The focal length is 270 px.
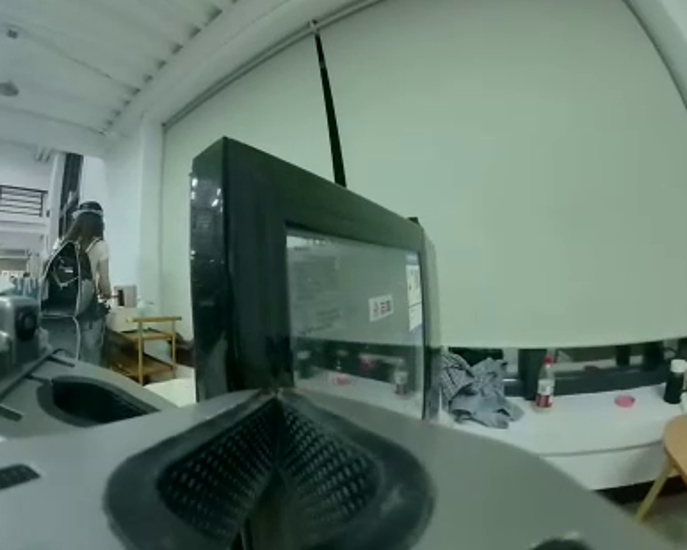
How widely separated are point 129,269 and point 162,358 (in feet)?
2.969

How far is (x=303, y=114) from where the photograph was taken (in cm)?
139.2

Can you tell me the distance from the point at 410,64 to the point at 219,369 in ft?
5.133

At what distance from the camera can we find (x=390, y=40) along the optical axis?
46.20 inches

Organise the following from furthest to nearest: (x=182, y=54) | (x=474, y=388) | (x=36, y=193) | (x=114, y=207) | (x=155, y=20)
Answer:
(x=36, y=193) > (x=114, y=207) > (x=182, y=54) > (x=155, y=20) > (x=474, y=388)

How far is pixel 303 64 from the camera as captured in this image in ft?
4.518

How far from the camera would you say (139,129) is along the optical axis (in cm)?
179.9

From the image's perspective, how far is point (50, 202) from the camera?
334.9 cm

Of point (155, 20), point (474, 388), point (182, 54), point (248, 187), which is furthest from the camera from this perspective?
point (182, 54)

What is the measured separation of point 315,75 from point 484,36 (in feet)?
3.077

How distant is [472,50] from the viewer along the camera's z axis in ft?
3.354

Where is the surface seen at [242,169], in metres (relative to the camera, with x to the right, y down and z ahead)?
(-0.047, -0.051, 0.116)

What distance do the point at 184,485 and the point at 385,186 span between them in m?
1.318

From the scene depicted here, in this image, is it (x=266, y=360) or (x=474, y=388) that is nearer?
(x=266, y=360)

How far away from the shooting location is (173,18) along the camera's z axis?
116.3cm

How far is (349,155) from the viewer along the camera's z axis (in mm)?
1325

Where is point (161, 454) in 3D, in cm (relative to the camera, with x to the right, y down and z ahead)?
(-4.8, 5.2, 5.7)

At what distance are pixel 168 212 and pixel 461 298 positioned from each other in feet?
7.260

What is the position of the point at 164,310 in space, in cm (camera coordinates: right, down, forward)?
(-149.6, 33.2, 195.3)

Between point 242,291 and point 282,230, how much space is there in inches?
1.45

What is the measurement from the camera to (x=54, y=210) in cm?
344.0

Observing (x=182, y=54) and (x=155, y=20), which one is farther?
(x=182, y=54)
